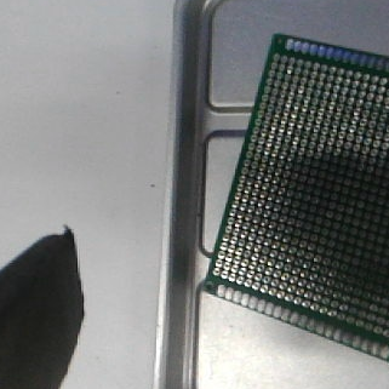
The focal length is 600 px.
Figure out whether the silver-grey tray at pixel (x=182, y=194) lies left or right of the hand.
Left
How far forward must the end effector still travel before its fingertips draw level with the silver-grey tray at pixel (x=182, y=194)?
6.4 cm
